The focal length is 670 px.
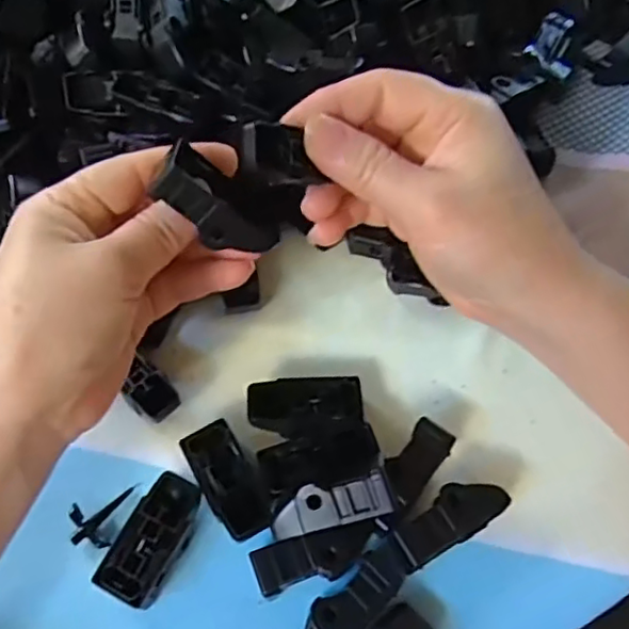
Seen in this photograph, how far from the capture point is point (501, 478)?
288mm

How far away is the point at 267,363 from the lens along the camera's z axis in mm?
310

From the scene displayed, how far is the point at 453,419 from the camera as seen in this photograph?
0.990 ft

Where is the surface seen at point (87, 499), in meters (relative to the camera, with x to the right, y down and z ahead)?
(-0.095, 0.077, 0.281)

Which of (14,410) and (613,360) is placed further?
(613,360)

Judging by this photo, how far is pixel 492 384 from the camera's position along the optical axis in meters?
0.307

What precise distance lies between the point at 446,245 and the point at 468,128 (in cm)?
4.3

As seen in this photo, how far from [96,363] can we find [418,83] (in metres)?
0.148

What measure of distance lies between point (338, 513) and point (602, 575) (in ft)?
0.379

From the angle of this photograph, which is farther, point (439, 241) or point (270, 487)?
point (270, 487)

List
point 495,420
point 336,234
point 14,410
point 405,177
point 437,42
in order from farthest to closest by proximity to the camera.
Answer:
point 437,42
point 495,420
point 336,234
point 405,177
point 14,410

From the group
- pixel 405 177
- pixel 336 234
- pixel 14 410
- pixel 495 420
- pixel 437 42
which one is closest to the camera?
pixel 14 410

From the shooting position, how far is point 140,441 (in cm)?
29.6

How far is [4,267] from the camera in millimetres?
221

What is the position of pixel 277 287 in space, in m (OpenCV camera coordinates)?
(-0.018, -0.013, 0.329)

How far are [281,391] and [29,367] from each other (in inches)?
4.33

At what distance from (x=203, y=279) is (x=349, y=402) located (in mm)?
80

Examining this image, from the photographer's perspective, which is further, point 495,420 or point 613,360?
point 495,420

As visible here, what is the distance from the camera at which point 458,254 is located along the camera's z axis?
0.760 feet

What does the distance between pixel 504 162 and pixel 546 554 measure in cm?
16.0

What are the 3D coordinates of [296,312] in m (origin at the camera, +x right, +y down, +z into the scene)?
(-0.008, -0.001, 0.321)

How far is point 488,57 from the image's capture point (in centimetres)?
36.6

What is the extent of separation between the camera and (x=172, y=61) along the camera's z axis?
0.319 m
